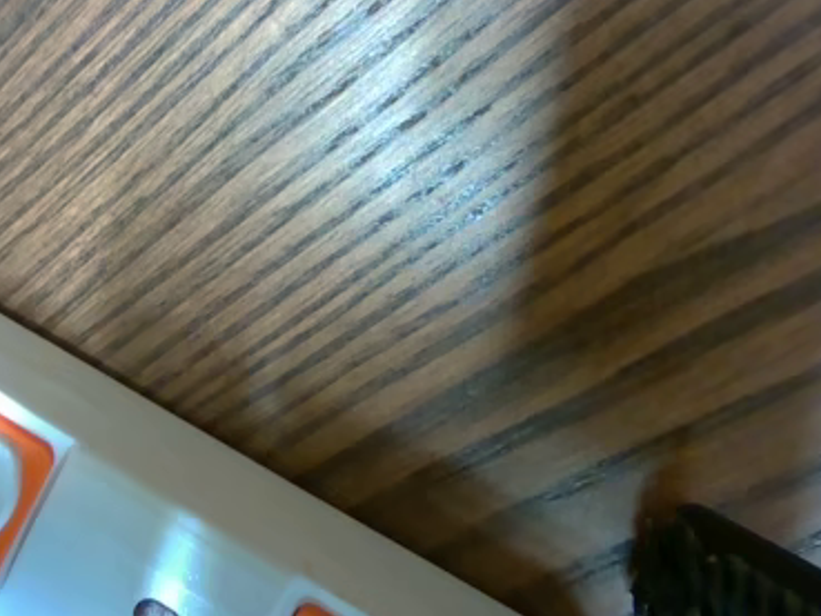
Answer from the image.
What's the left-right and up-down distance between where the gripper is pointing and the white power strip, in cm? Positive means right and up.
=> -2.0, -0.3
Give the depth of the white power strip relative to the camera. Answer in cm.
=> 9.5
